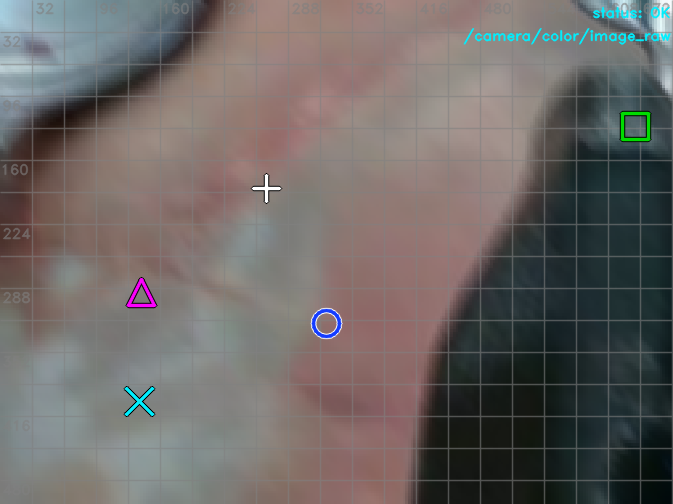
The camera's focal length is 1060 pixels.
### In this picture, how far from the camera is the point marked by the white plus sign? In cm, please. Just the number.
13.2

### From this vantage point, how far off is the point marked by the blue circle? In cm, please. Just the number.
12.0

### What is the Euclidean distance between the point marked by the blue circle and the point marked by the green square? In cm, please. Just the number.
4.8

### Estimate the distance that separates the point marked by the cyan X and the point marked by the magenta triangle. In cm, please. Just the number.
1.4

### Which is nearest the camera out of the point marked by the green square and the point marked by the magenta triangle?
point marked by the green square

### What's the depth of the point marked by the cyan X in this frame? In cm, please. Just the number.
11.8

